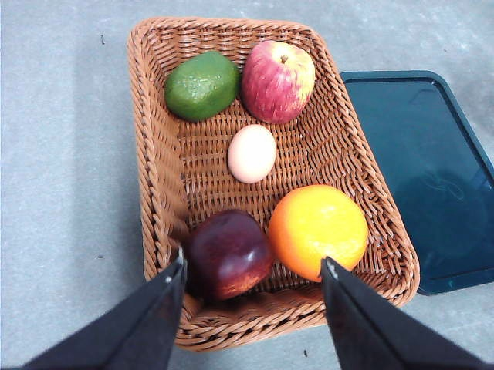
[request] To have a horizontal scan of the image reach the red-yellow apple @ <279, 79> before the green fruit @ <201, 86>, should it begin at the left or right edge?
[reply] Right
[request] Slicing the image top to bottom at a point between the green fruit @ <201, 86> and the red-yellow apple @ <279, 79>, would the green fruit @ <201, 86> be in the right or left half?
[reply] Left
